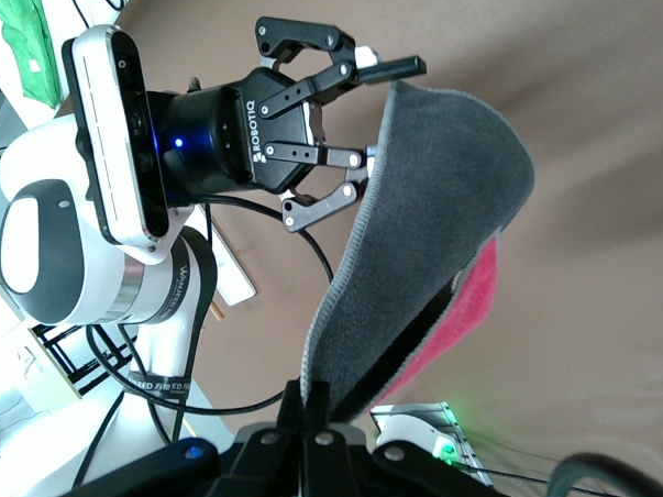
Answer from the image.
Measure the straight-line distance from the towel located at (423, 239) to the spot at (431, 98). Answer in a sentence.
Answer:
The actual distance between the towel located at (423, 239) and the spot at (431, 98) is close to 7.1 cm.
Looking at this photo, what's the depth of the towel located at (423, 239)? Answer in a sentence.
Answer:
The estimated depth of the towel located at (423, 239) from the camera is 18.7 cm.
Distance from camera to the spot at (441, 84): does it exceed 34 cm? (yes/no)
Answer:
Yes.
From the camera, how far is the spot at (267, 243)? Answer in a sentence.
Answer:
The spot at (267, 243) lies at roughly 86.8 cm from the camera.
Work out how far the spot at (267, 243) is from the spot at (347, 179). Answer in a sentence.
Answer:
distance from the spot at (267, 243) to the spot at (347, 179) is roughly 60.7 cm
